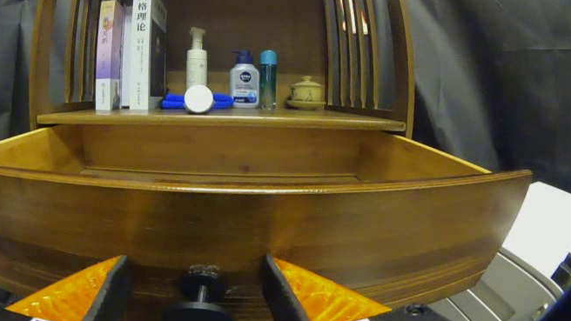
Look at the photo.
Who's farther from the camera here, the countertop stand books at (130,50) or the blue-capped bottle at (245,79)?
the blue-capped bottle

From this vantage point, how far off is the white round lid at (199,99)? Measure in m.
approx. 0.329 m

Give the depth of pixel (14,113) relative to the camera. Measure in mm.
approx. 566 mm

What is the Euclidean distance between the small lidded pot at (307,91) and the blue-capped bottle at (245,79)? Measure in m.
approx. 0.136 m

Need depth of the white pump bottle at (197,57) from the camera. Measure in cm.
approx. 51.5 cm

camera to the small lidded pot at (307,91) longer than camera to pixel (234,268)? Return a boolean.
true

